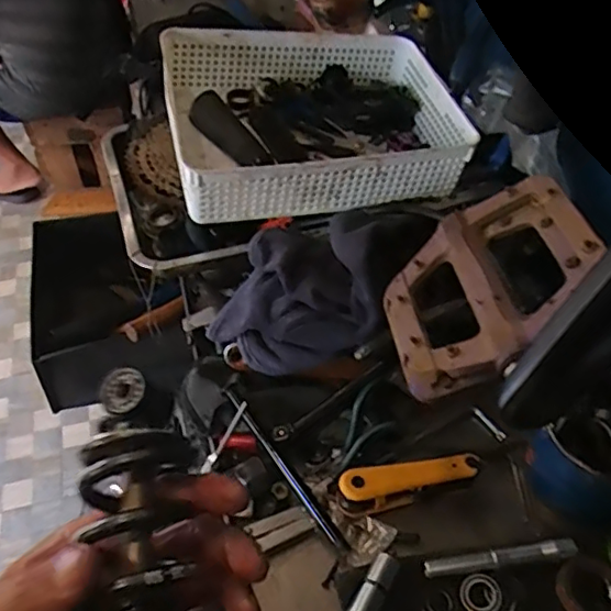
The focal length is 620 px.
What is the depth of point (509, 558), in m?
0.522
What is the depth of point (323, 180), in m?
0.677
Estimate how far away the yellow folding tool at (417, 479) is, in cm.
55.7
